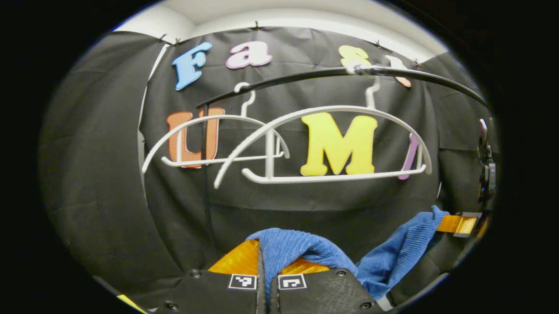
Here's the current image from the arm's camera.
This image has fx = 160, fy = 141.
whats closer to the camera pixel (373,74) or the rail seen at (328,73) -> pixel (373,74)
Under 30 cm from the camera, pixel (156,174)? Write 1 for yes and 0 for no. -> 0
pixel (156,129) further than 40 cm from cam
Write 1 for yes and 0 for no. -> 1
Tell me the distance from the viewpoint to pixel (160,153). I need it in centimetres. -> 55
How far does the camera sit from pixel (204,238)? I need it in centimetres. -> 60
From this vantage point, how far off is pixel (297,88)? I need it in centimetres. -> 55
